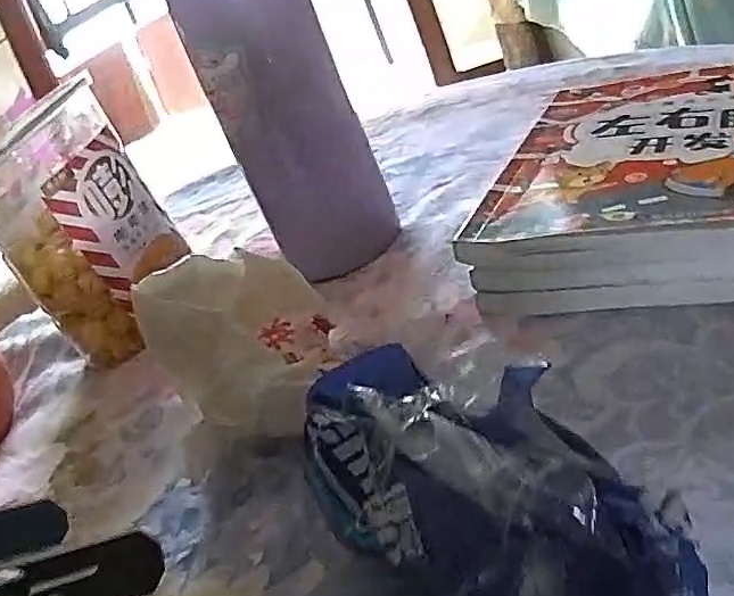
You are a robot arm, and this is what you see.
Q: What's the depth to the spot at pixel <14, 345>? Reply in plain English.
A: The spot at pixel <14, 345> sits about 460 mm away.
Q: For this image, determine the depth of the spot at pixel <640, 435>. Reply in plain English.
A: That's 158 mm.
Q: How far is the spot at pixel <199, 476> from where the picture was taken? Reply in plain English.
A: The camera is 224 mm from the spot at pixel <199, 476>.
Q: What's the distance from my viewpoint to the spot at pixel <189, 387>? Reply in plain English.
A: I'd say 224 mm.
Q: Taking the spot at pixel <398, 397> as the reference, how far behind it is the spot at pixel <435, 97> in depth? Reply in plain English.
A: My estimate is 374 mm.
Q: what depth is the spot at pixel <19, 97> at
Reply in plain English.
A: Roughly 2067 mm.
